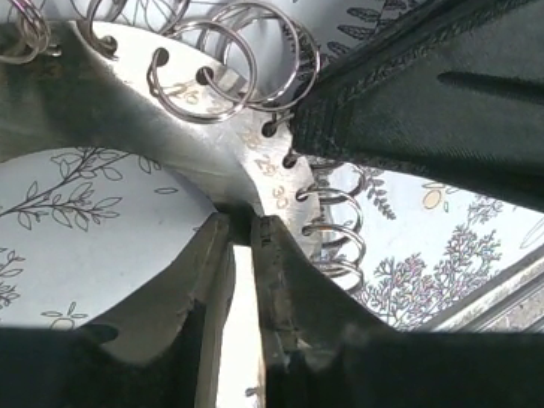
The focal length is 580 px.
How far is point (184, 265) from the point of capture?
0.10m

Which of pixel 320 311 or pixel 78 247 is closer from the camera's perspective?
pixel 320 311

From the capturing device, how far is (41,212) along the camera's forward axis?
13.0 cm

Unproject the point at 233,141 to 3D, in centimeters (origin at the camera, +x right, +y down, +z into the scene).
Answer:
(-1.0, -1.6, 14.3)

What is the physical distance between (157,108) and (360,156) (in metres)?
0.05

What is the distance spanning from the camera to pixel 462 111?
12.5 cm

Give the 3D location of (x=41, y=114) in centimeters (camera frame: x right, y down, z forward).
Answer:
(-4.8, -1.9, 11.8)

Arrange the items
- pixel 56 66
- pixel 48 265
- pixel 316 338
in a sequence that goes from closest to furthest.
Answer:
1. pixel 316 338
2. pixel 56 66
3. pixel 48 265

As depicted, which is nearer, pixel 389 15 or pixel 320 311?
pixel 320 311

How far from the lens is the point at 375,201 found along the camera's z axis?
0.18 metres

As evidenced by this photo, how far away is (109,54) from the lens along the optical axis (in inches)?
4.66

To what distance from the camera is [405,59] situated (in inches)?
4.65

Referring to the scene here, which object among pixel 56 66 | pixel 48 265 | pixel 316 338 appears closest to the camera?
pixel 316 338

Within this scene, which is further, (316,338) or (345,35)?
(345,35)

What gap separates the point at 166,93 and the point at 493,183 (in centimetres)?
7.6

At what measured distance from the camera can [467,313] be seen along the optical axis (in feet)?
0.78

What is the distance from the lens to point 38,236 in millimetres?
132

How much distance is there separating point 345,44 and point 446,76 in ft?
0.12

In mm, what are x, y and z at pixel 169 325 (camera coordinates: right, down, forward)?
(-14, 16, 79)

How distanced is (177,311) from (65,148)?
0.189 feet

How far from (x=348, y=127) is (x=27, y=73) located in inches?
2.68

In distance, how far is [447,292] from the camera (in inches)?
8.85

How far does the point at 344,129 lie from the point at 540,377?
0.323ft
